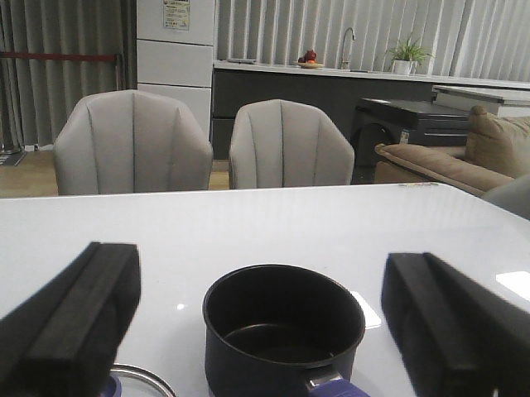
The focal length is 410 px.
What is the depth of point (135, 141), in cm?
139.0
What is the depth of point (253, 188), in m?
1.46
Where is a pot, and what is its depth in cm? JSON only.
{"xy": [286, 327], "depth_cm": 52.0}
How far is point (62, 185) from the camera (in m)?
1.24
